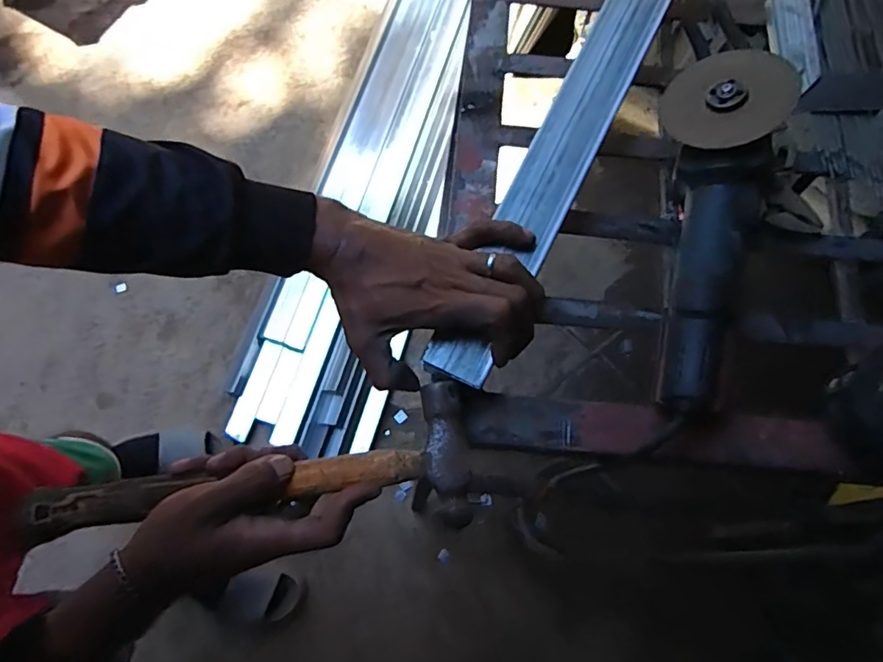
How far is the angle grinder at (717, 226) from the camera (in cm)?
42.8
